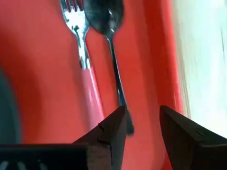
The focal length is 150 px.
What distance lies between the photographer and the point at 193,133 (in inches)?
2.46

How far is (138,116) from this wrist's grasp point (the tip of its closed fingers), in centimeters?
7.7

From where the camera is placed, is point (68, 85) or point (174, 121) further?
point (68, 85)

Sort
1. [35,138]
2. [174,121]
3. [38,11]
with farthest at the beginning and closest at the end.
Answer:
[35,138]
[38,11]
[174,121]

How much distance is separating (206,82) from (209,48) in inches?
1.63

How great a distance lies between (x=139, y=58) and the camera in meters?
0.170

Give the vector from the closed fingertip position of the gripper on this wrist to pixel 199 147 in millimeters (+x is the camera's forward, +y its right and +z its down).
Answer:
(-53, 10, 4)

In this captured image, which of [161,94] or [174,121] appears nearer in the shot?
[174,121]

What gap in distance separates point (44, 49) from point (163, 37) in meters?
0.123

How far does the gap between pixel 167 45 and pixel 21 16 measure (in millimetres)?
148

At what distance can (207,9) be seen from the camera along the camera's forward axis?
0.165 m

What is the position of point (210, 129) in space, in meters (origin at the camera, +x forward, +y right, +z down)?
(0.189, 0.128, 0.059)

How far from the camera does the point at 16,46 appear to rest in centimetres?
16.6

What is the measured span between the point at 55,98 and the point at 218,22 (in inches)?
8.15

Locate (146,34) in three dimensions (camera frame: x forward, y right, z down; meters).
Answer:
(0.165, 0.036, -0.056)

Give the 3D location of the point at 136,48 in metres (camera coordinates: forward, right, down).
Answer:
(0.168, 0.026, -0.041)

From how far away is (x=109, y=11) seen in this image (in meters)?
0.159

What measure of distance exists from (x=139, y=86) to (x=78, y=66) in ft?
0.232

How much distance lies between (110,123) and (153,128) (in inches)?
4.90

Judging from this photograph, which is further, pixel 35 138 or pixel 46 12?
pixel 35 138

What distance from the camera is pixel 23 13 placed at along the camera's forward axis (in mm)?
161

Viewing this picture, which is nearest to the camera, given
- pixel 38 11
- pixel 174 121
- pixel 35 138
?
pixel 174 121

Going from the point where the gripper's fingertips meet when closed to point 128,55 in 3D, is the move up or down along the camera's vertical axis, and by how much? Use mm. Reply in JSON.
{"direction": "up", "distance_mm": 52}

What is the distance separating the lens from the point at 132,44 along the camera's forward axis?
0.167 m

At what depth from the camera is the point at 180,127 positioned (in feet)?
0.228

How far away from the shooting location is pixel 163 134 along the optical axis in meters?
0.093

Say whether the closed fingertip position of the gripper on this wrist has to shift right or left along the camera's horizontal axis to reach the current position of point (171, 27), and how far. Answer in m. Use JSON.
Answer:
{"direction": "right", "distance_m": 0.035}
